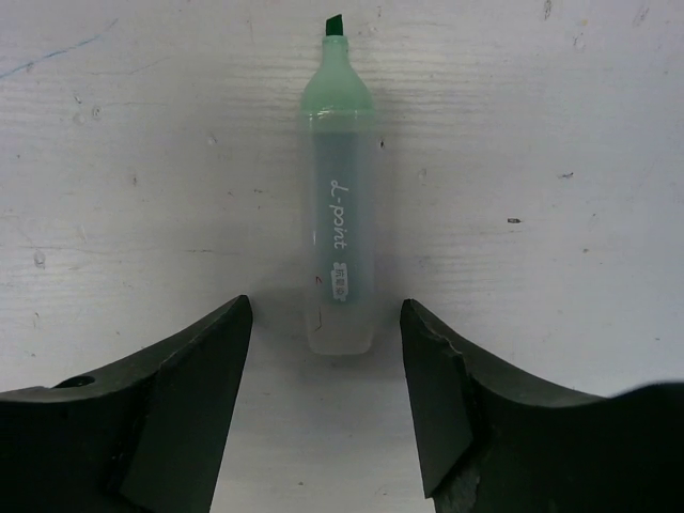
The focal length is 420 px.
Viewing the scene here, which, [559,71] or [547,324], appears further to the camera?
[547,324]

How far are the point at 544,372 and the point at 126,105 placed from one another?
0.174m

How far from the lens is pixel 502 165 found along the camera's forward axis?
0.447ft

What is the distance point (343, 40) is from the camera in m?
0.119

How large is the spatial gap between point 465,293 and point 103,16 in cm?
14.5

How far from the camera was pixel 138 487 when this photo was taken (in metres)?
0.071

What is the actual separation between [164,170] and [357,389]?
105 millimetres

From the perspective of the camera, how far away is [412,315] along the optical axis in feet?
0.419

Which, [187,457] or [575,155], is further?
[575,155]

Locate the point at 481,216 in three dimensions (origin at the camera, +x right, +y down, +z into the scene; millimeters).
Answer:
(47, -16, 141)

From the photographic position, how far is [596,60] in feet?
0.416

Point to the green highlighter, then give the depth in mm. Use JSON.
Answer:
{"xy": [342, 235], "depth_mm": 130}

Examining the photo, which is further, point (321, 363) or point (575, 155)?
point (321, 363)

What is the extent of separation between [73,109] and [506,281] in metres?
0.155

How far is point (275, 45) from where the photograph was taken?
0.126 m

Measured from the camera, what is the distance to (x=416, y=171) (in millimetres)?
137

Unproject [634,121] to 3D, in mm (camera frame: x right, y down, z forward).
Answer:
(93, -45, 132)

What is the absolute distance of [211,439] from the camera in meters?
0.106
